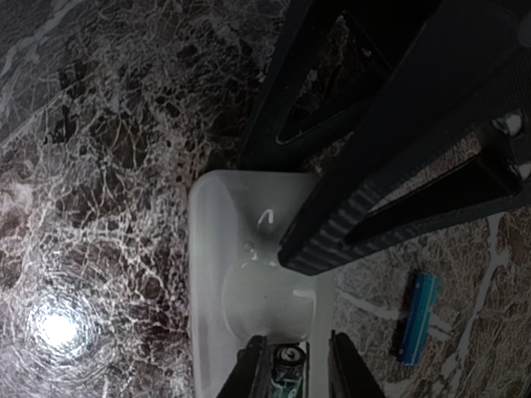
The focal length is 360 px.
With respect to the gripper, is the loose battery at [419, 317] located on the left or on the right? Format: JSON {"answer": "right"}
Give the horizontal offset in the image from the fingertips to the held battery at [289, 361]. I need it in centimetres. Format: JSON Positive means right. {"right_cm": -0.3}
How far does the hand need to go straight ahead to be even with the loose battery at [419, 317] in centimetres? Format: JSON {"answer_cm": 3.7}
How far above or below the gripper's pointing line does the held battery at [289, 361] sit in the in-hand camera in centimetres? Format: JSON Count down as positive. {"down_cm": 0.8}
